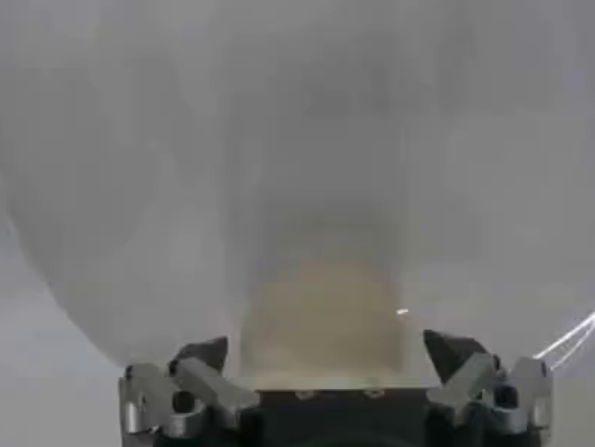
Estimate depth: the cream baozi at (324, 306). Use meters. 0.242
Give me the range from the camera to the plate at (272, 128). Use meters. 0.222
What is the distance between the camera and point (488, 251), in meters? 0.241
